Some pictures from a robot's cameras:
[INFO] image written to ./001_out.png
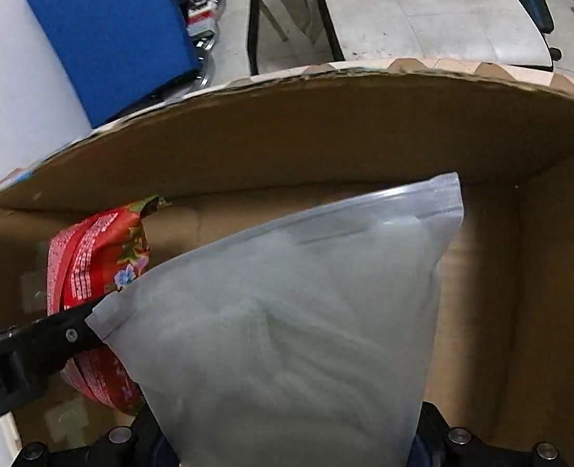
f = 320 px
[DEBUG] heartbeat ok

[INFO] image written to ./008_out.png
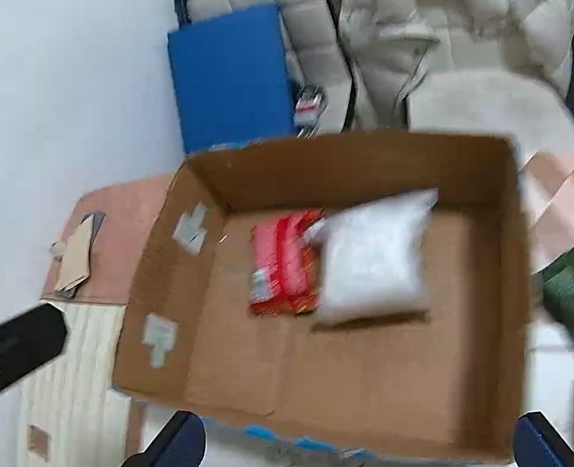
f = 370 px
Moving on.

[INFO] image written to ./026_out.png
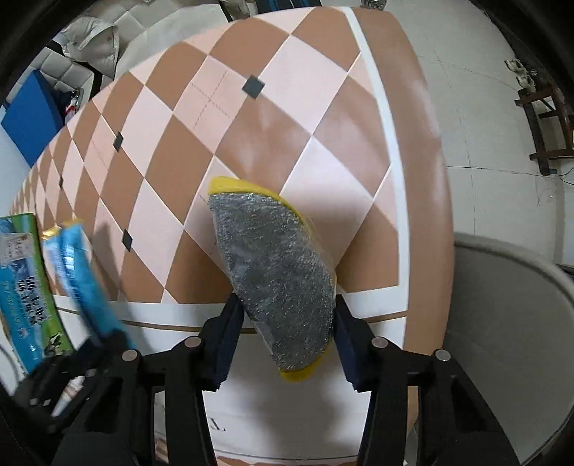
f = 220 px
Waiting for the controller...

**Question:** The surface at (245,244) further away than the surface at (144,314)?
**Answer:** No.

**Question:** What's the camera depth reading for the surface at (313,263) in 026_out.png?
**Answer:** About 9.7 cm.

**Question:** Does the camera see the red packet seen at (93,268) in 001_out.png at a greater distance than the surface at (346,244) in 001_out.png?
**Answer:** Yes.

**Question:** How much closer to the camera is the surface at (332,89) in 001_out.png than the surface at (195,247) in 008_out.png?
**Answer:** 33.2 cm.

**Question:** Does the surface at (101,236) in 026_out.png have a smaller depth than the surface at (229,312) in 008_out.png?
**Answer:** Yes.

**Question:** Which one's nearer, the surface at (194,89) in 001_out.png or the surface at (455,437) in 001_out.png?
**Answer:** The surface at (455,437) in 001_out.png.

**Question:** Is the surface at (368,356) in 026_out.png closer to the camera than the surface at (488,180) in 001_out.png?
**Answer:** Yes.

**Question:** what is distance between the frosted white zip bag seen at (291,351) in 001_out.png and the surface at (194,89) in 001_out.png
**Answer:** About 63.1 cm.

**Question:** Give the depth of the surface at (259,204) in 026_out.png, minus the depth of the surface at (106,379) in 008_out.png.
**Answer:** -35.4 cm.

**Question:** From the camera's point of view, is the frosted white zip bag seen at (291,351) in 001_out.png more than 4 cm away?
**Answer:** Yes.

